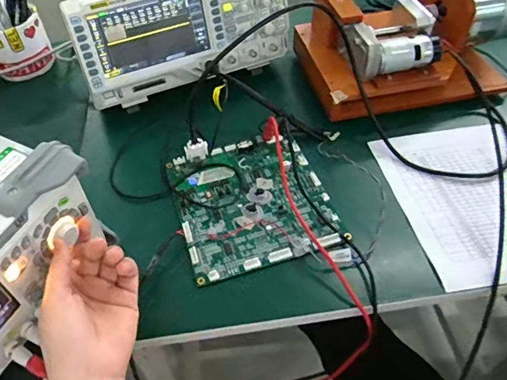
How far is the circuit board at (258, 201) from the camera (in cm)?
52.3
